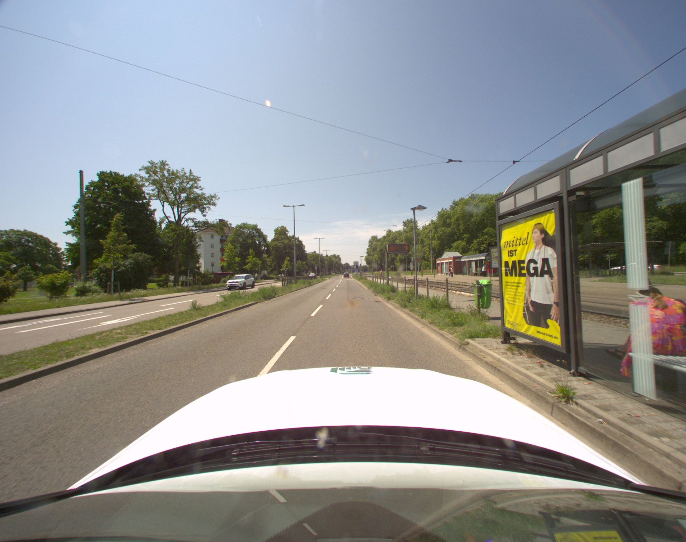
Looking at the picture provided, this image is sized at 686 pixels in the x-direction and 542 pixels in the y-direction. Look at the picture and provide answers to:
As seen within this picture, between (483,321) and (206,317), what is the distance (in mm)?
8387

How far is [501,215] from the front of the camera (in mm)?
4412

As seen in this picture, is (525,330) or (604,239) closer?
(525,330)

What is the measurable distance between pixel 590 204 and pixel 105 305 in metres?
21.8

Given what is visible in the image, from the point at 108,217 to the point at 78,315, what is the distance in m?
20.6

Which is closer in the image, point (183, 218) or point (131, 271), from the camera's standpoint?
point (131, 271)

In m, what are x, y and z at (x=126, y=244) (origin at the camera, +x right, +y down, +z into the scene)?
(-16.22, -1.79, 18.82)

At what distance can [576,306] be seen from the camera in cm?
315

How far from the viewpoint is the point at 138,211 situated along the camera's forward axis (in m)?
31.3

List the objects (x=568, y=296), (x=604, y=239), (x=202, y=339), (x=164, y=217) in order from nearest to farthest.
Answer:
1. (x=568, y=296)
2. (x=202, y=339)
3. (x=164, y=217)
4. (x=604, y=239)

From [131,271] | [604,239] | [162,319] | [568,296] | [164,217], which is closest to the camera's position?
[568,296]

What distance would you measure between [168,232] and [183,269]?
8.79 metres

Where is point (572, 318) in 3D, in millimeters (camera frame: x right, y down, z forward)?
(2719, 585, 3106)

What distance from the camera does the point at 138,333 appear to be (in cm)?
638

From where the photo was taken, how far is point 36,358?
4.53 m

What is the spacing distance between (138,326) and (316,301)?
26.9 ft

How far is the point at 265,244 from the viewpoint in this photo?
2293 inches

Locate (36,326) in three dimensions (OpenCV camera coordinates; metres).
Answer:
(-11.00, 1.99, 9.08)

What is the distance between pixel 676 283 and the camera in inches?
523

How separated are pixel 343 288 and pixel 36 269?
76.0 metres

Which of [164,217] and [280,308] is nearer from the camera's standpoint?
[280,308]

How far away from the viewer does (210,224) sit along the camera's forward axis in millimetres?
36386

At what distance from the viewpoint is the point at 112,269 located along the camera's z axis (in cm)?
1872
